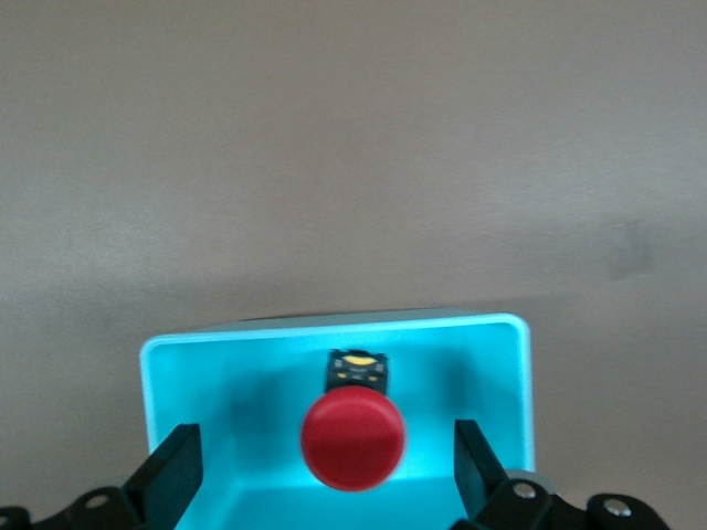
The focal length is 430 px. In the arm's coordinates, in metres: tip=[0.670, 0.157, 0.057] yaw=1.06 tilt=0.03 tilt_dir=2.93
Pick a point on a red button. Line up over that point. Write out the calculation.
Red button: at (351, 430)
Spot straight below the gripper: (330, 431)
Error right in the image ≈ 0.009 m
Error up in the image ≈ 0.008 m
Image right, in the arm's axes = (cos(yaw), sin(yaw)) = (cos(1.06), sin(1.06)) = (0.489, 0.872)
Image up, in the arm's axes = (-sin(yaw), cos(yaw)) = (-0.872, 0.489)
Move = error right × image right + error up × image up = 0.009 × (0.489, 0.872) + 0.008 × (-0.872, 0.489) = (-0.003, 0.012) m
Target = tip + move = (0.670, 0.157) + (-0.003, 0.012) = (0.667, 0.169) m
Length of the move = √((-0.003)² + 0.012²) = 0.012 m
Lined up before the move (within 0.02 m)? 0.012 < 0.02, so yes
